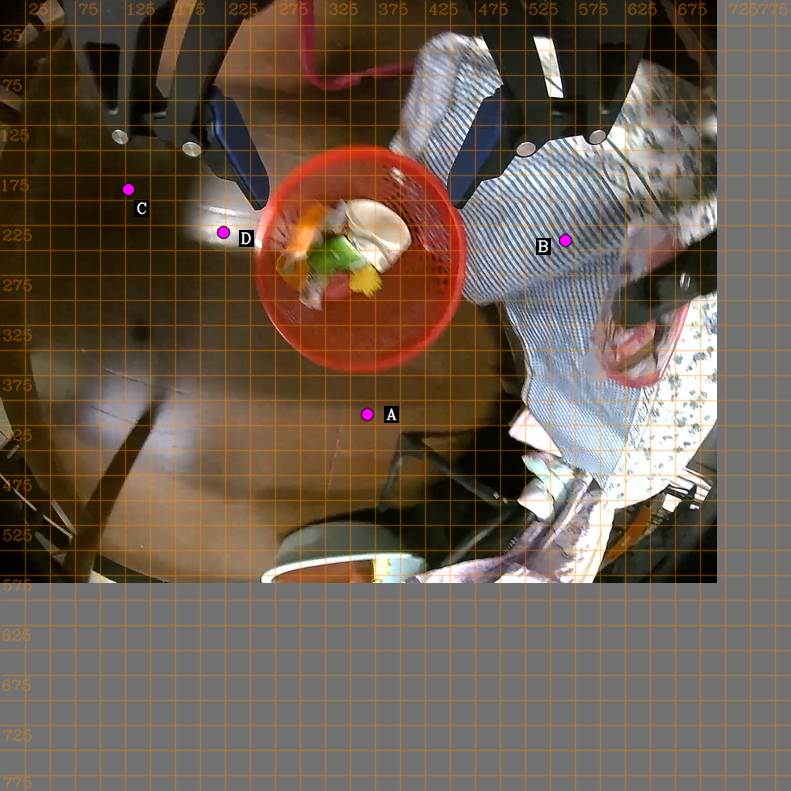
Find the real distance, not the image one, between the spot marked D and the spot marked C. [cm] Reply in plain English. I get 19.2 centimetres.
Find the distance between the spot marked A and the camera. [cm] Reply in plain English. Around 46.2 centimetres.
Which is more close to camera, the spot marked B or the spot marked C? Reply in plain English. Going with the spot marked B.
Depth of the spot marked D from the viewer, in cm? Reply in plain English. It's 36.6 centimetres away.
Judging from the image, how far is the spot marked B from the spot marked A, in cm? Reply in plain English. Best guess: 43.0 centimetres.
